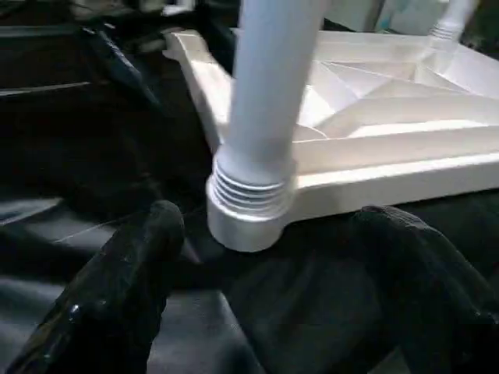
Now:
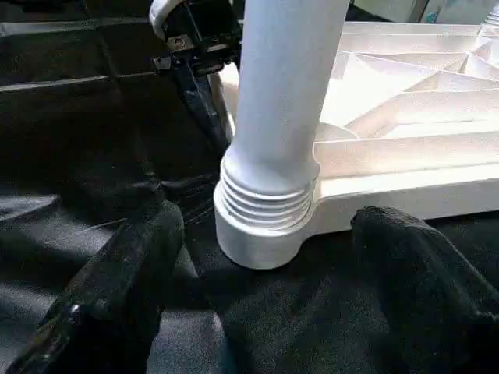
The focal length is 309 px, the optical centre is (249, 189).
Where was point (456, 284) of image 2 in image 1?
on the gripper
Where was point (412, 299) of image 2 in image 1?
on the gripper
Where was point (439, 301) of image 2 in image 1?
on the gripper
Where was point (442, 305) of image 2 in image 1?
on the gripper
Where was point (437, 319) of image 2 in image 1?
on the gripper
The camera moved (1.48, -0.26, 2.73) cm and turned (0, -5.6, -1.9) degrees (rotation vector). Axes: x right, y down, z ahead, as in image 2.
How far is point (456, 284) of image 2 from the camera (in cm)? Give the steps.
Same point in image 1: it moves with the camera, so can't triangulate
Depth ~ 6.3 cm
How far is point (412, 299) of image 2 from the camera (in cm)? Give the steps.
Same point in image 1: it moves with the camera, so can't triangulate
Depth ~ 7.3 cm
